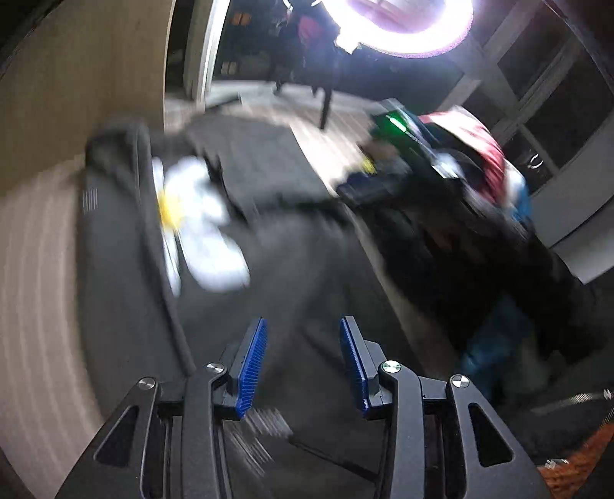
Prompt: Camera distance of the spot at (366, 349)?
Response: 8.6 centimetres

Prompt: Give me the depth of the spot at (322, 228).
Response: 30.2 centimetres

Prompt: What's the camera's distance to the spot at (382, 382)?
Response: 7.1 centimetres

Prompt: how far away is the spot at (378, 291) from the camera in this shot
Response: 29.5 centimetres

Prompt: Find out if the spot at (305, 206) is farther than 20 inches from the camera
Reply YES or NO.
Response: NO

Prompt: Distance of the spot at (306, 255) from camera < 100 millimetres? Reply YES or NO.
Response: NO

